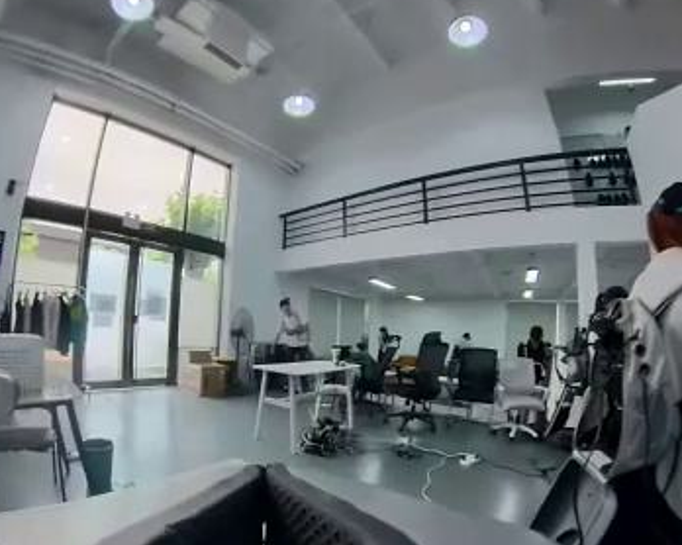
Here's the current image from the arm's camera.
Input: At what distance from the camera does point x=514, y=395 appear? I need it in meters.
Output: Looks like 3.723 meters.
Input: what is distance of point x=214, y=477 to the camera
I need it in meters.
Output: Estimated at 0.599 meters.
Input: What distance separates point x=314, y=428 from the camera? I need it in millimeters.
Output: Maybe 2836 millimeters.
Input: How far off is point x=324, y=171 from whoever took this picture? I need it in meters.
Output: 7.121 meters.
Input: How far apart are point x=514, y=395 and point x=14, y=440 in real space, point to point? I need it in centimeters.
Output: I get 515.7 centimeters.
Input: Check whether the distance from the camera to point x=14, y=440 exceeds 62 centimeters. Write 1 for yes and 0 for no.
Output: 1
